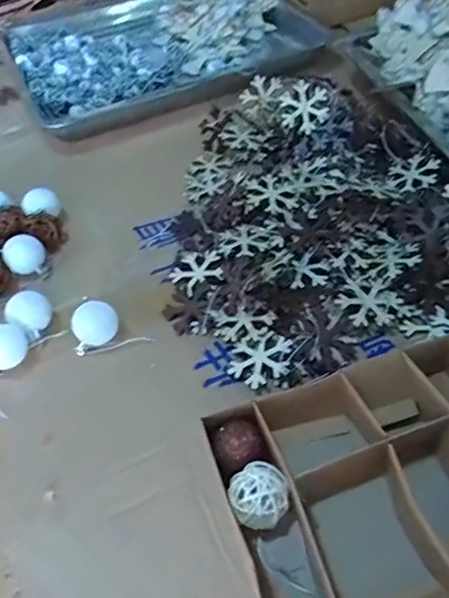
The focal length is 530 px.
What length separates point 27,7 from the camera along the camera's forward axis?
1.063 metres

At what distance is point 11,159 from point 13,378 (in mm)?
342

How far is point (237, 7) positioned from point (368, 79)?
27.2cm

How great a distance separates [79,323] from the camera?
461mm

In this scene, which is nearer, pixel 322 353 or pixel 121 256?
pixel 322 353

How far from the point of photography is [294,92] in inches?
22.67

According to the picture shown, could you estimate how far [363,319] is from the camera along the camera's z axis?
1.479 ft

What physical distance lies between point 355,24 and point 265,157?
0.376 m

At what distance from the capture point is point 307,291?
0.478m

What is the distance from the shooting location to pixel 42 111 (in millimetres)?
689

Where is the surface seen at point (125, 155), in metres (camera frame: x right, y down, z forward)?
(-0.119, -0.172, 0.629)

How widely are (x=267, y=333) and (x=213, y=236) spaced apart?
13.5 cm

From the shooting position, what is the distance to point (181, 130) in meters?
0.614

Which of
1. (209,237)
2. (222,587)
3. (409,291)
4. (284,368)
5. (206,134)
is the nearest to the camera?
(222,587)

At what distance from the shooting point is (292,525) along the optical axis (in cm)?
35.8

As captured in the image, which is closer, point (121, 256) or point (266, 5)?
point (121, 256)

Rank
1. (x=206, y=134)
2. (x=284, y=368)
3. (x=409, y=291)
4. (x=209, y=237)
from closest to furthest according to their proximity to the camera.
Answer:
(x=284, y=368) → (x=409, y=291) → (x=209, y=237) → (x=206, y=134)

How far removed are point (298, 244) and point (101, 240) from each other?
0.687ft

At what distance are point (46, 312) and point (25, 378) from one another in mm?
62

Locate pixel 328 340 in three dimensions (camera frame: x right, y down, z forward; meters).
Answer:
(0.088, 0.035, 0.446)

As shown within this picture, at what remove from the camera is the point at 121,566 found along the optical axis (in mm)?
347

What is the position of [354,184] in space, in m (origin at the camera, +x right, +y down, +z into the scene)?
(0.129, -0.114, 0.521)

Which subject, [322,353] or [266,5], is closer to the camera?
[322,353]
